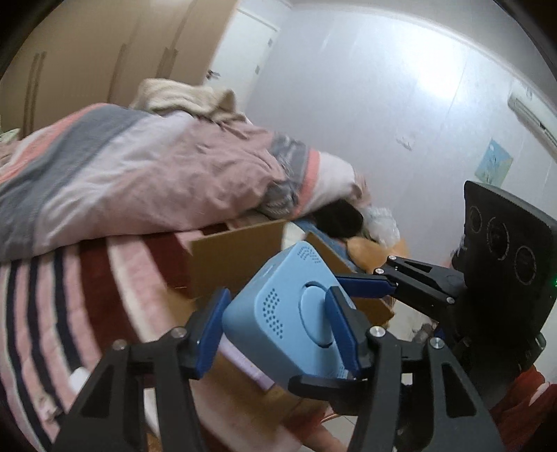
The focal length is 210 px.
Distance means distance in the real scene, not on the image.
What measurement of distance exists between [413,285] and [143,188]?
43.1 centimetres

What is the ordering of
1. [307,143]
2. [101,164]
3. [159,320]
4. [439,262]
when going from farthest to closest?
[307,143] > [439,262] > [101,164] > [159,320]

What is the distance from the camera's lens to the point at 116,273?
28.3 centimetres

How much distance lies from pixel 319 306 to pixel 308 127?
2372 mm

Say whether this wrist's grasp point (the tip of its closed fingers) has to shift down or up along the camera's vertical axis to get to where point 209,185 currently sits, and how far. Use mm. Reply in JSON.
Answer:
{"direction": "up", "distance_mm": 143}

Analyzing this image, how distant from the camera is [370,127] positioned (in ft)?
5.563

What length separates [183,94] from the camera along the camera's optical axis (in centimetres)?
60.2

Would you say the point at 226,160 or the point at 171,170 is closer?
the point at 171,170

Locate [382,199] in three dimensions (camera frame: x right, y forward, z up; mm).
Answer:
(979, 1807, 341)

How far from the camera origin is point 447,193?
1.381 meters

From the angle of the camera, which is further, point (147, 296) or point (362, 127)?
point (362, 127)

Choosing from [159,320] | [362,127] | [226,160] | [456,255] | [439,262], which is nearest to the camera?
[159,320]

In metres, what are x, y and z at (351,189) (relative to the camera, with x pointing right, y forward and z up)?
(0.252, 0.687, 0.157)

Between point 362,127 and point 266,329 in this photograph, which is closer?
point 266,329

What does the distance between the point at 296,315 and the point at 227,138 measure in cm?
76.8

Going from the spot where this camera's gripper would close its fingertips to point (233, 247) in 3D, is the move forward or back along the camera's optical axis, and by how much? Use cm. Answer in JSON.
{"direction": "forward", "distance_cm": 9.1}

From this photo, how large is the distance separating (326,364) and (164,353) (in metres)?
0.075

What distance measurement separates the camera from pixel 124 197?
1.028ft

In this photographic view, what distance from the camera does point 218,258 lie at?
21.1cm

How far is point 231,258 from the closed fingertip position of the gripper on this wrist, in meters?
0.106

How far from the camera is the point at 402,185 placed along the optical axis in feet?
5.417

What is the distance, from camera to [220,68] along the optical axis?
1.955 meters

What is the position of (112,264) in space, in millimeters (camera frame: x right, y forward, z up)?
(-293, 297, -50)

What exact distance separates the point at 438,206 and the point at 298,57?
226.8cm

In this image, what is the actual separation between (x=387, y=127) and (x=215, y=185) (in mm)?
1848

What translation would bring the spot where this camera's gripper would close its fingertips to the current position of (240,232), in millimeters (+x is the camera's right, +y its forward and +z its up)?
(-38, 91, 38)

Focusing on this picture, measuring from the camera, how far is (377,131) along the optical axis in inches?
65.41
